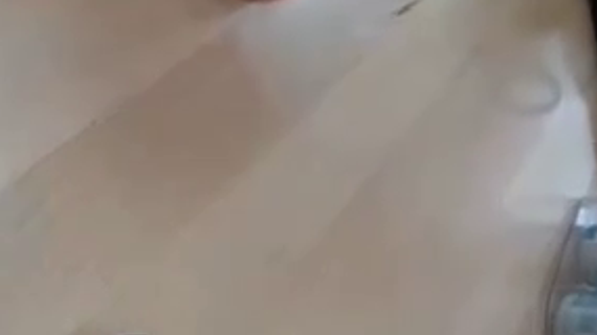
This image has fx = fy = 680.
Operator: In the actual world, pixel column 218, row 145 is how far from pixel column 135, row 1?
Robot: I'd say 2.2 inches.
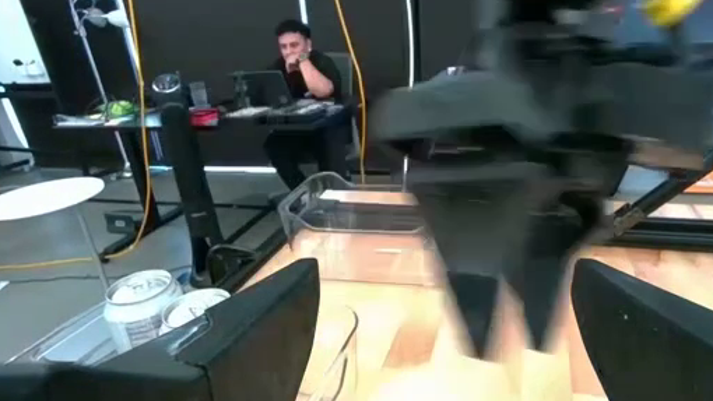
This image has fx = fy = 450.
Operator: In the actual world, pixel column 455, row 384 is how far from pixel column 77, row 162?
Robot: I'd say 174.7 inches.
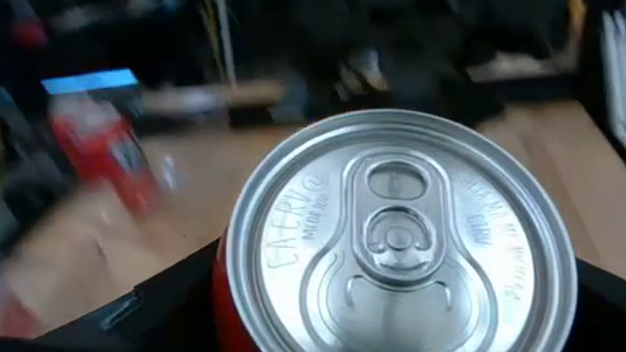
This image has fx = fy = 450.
Operator: In the actual world, pixel column 128, row 178 is how far from pixel column 200, row 148?
Robot: I'd say 6.2 inches.
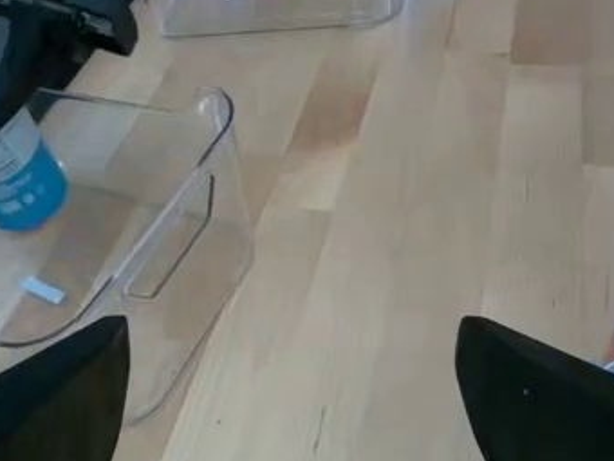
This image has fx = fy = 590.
Operator: In the actual world, pixel column 217, row 37 is how far from pixel column 29, row 326?
Robot: I'd say 12.7 inches.
